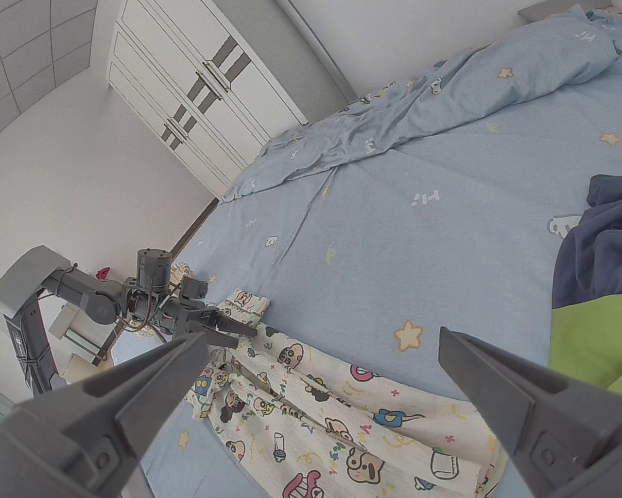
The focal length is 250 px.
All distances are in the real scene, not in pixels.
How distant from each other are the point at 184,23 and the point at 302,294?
1624mm

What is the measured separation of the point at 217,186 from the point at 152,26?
150.0 centimetres

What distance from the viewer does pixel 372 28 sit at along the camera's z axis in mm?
1105

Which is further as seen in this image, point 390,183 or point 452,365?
point 390,183

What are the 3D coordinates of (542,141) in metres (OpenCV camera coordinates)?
(0.382, -0.161, 0.292)

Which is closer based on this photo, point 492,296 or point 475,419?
point 475,419

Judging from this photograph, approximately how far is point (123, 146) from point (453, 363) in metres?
3.863

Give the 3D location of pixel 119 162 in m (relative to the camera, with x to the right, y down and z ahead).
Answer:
(-2.515, -1.037, 2.663)

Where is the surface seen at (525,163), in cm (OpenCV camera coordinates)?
(33.5, -12.1, 29.9)

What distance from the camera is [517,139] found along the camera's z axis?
33.2 centimetres

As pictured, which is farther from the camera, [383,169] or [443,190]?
[383,169]

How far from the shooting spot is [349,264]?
1.404ft

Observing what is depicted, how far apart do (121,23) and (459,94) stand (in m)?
2.197

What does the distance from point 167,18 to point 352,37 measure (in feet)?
3.807

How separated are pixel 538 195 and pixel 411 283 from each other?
0.711 feet

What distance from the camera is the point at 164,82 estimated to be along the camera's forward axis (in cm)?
144.7

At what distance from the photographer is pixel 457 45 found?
38.37 inches

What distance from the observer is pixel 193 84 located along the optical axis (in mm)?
1378

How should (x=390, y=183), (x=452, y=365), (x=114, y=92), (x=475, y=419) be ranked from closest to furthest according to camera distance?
(x=452, y=365) → (x=475, y=419) → (x=390, y=183) → (x=114, y=92)

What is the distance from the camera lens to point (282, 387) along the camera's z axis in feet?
1.051

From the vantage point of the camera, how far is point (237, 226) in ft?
3.055

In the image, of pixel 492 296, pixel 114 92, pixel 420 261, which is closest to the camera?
pixel 492 296

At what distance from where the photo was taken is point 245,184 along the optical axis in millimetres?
1169
